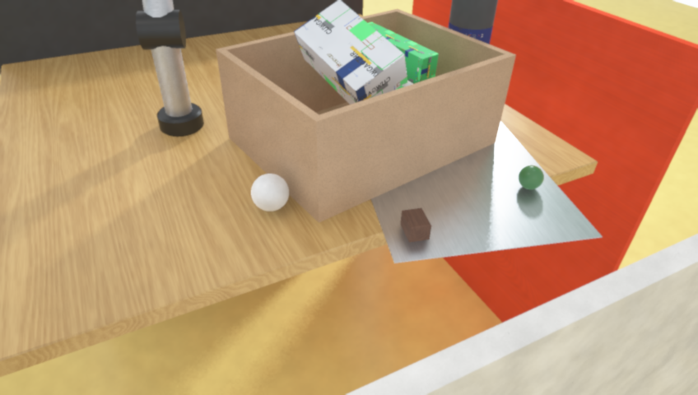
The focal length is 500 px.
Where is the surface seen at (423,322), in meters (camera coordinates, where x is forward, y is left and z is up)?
(1.634, -0.245, -0.413)

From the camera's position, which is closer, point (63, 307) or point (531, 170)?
point (63, 307)

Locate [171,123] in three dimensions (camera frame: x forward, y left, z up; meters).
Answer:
(0.909, 0.325, 0.135)

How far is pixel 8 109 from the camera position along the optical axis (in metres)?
1.005

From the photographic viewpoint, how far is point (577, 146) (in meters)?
1.177

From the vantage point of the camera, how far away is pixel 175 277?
2.128ft

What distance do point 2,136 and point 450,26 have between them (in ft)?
2.894

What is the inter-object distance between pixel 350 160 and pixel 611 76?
2.227ft

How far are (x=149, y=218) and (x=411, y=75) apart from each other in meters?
0.482

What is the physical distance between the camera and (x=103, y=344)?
1.546 metres

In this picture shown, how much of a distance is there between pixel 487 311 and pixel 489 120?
0.977 m

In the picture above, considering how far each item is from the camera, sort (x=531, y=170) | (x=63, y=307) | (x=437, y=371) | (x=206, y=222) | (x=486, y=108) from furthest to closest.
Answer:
(x=486, y=108) → (x=531, y=170) → (x=206, y=222) → (x=63, y=307) → (x=437, y=371)

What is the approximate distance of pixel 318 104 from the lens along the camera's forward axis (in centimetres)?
100.2

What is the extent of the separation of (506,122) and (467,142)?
0.173 metres

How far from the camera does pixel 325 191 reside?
71.3cm

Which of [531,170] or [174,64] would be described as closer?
[531,170]

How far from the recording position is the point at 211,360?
1.506 metres

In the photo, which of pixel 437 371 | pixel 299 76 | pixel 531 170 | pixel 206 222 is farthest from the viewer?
pixel 299 76

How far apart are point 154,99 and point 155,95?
0.024 meters

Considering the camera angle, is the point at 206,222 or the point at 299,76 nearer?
the point at 206,222

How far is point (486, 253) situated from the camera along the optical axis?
1617mm

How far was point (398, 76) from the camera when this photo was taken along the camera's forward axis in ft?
2.531

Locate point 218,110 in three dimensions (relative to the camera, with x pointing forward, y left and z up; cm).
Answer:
(101.5, 26.7, 17.8)
